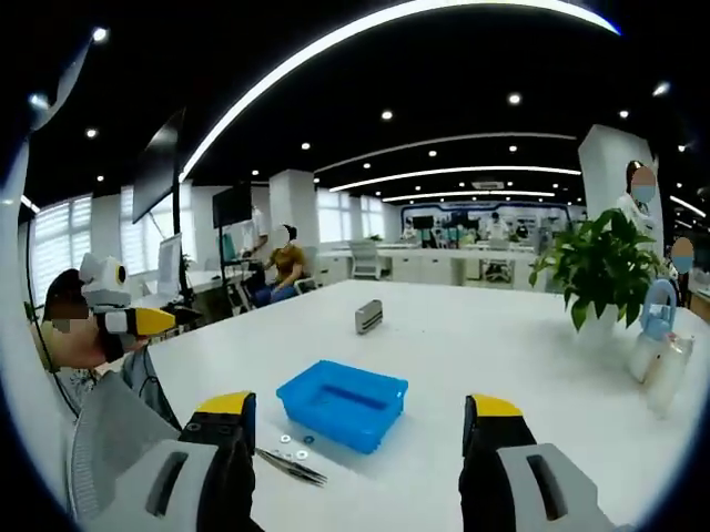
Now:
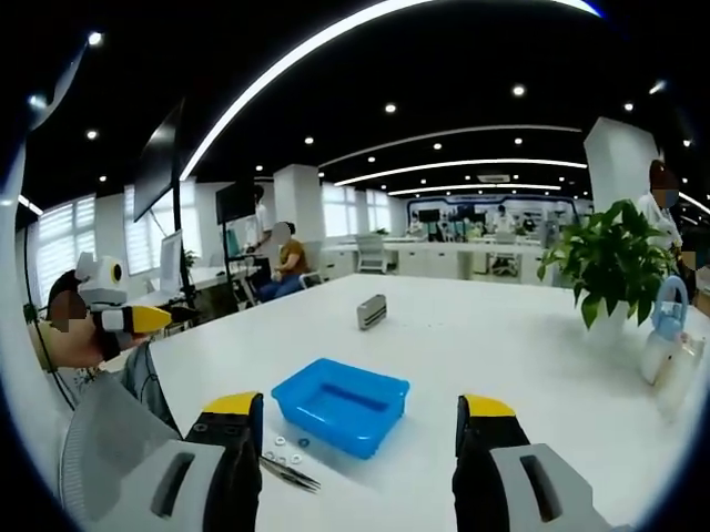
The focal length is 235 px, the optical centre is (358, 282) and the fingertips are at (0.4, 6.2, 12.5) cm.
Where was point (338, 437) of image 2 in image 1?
[342, 434]
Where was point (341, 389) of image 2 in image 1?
[342, 389]
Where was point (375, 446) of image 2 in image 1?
[377, 441]
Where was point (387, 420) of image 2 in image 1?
[388, 418]
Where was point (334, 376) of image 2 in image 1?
[335, 377]
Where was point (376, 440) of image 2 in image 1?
[378, 436]
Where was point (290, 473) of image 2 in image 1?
[297, 468]
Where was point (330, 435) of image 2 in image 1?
[333, 432]
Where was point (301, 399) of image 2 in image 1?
[304, 399]
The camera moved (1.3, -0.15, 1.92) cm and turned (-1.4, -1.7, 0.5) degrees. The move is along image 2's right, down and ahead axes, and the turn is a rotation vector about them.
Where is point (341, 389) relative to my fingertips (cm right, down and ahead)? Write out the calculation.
Match in image 1: (342, 389)
Lens distortion: small
Corrected for the turn = (342, 389) rotated by (1.4, 1.7, -0.5) degrees = (350, 382)
Parallax in x = 350 - 341 = 9 px, too small to triangulate
Depth ≈ 36.5 cm
Right of the camera ≈ -2.9 cm
Down from the camera ≈ 17.9 cm
Offset = (right, down, depth) - fingertips = (-2.9, 17.9, 36.5) - (0.4, 6.2, 12.5) = (-3.3, 11.7, 24.0) cm
Between the fingers? no
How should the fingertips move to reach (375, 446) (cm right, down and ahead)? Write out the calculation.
Match in image 1: (377, 441)
Lens distortion: too large to triangulate
Depth ≈ 22.9 cm
Right of the camera ≈ 2.0 cm
Down from the camera ≈ 19.4 cm
Offset = (right, down, depth) - fingertips = (2.0, 19.4, 22.9) - (0.4, 6.2, 12.5) = (1.6, 13.2, 10.4) cm
Between the fingers? no
